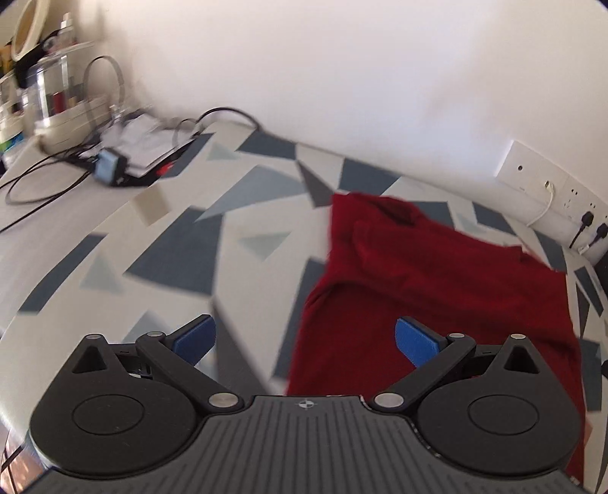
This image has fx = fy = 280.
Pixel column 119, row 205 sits 331 millimetres from the camera.
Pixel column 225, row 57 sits 396 millimetres from the camera.
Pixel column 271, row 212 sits 360 millimetres from the camera.
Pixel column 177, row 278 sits 268 millimetres from the camera.
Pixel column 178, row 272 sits 274 millimetres from the camera.
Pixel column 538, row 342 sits 255 millimetres from the camera.
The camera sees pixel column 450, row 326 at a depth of 262 millimetres.
